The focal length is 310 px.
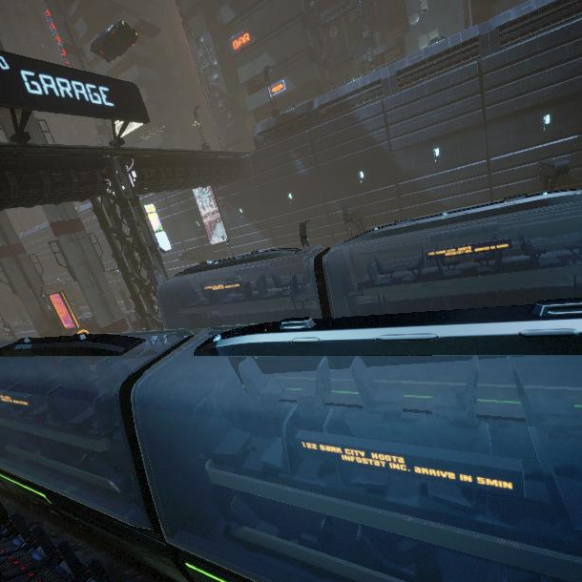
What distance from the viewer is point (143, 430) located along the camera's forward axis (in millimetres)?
4763

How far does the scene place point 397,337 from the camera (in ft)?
10.7

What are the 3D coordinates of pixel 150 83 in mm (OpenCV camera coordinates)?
(-20881, -30788, 44979)

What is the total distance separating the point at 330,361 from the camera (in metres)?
10.7

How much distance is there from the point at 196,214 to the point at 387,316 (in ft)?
107

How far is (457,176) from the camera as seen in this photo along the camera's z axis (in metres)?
21.8

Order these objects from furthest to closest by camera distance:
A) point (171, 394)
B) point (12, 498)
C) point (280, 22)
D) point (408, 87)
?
point (280, 22)
point (408, 87)
point (12, 498)
point (171, 394)

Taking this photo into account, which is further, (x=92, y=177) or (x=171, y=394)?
(x=92, y=177)

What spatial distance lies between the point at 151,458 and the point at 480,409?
385 inches

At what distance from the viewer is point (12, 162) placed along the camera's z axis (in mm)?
13162

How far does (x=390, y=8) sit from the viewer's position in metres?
33.3

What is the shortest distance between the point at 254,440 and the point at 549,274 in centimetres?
771

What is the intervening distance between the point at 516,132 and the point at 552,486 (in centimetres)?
2434

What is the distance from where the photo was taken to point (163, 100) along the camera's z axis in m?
46.3

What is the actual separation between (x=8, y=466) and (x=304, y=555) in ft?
29.7

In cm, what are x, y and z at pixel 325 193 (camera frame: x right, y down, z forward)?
(301, -847, 2641)

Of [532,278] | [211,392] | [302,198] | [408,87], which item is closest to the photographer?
[211,392]

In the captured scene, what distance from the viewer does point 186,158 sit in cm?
2207

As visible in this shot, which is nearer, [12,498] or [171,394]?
[171,394]

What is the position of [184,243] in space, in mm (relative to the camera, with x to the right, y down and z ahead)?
(-12312, -5471, 35177)

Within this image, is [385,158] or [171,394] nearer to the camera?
[171,394]

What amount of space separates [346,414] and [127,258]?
804 inches

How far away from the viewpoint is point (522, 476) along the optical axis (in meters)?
2.28
